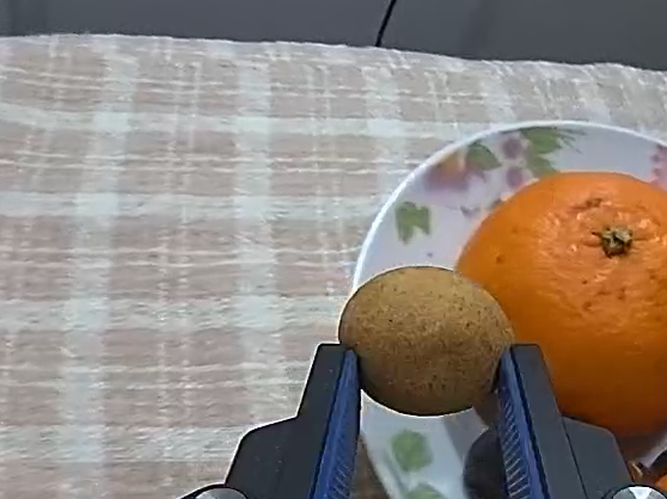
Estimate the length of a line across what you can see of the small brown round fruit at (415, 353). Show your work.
True span: about 2.5 cm
Opposite edges: (393, 409), (450, 270)
Span in the image = sqrt((450 - 393)^2 + (409 - 270)^2) = 150 px
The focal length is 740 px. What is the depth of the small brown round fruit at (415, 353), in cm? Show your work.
Distance from the camera = focal length * true span / span in the image = 740 * 2.5 / 150 = 12.3 cm
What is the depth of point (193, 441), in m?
0.166
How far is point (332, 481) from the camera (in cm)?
8.7
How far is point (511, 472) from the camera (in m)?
0.095
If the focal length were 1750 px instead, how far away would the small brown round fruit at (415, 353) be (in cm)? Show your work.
Distance from the camera = focal length * true span / span in the image = 1750 * 2.5 / 150 = 29.2 cm
